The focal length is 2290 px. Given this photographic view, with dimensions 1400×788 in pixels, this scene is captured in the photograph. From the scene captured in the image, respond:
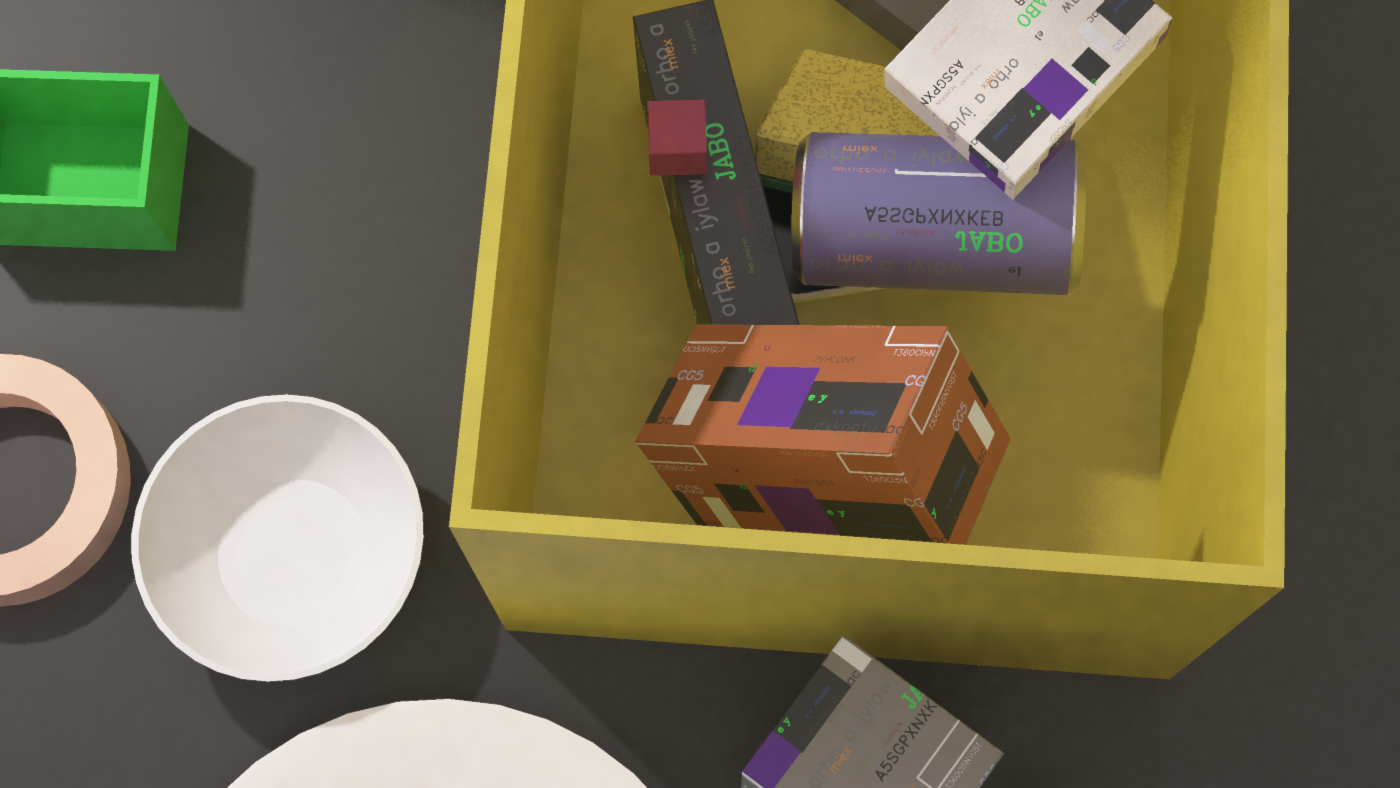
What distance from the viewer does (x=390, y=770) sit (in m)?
1.009

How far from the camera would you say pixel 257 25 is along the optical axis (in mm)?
1120

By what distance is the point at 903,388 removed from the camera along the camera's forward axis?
0.867 m

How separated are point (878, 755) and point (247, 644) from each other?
0.983 feet

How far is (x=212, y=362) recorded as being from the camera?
107.4 cm

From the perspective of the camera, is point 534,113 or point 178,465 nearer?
point 534,113

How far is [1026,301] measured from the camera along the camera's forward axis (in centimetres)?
107.4

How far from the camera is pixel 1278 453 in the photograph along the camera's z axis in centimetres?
83.0

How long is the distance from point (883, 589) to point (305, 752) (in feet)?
0.945

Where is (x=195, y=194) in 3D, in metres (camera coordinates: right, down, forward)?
(-0.242, -0.096, 1.097)

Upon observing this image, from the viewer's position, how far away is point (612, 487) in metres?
1.052

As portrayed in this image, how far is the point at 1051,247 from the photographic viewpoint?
949 mm

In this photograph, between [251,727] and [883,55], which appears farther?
[883,55]

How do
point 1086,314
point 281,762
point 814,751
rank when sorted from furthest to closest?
point 1086,314, point 281,762, point 814,751

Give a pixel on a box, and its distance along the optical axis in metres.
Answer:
(1021, 75), 0.928 metres

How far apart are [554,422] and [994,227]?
235 mm

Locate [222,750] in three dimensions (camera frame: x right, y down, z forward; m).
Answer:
(-0.214, 0.160, 1.025)

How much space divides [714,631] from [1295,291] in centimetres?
32.3
